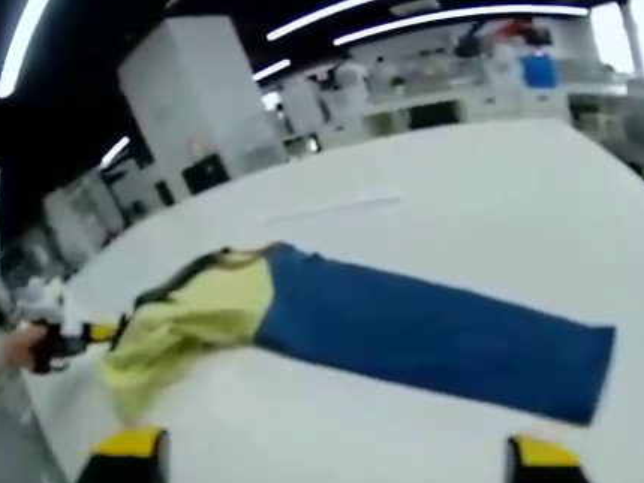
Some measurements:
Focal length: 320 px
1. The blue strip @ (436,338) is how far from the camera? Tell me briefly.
0.23 meters or so.
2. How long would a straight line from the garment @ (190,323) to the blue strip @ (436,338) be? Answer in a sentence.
It's about 0.25 meters.
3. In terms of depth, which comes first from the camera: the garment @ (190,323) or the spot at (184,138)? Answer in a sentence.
The garment @ (190,323) is closer to the camera.
